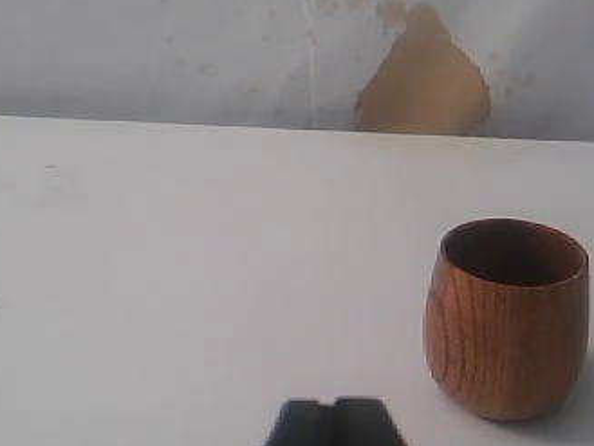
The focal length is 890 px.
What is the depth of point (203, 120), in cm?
77.6
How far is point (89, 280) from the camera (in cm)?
52.5
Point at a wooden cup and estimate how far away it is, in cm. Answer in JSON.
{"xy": [506, 315], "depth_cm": 38.1}
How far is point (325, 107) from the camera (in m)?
0.76
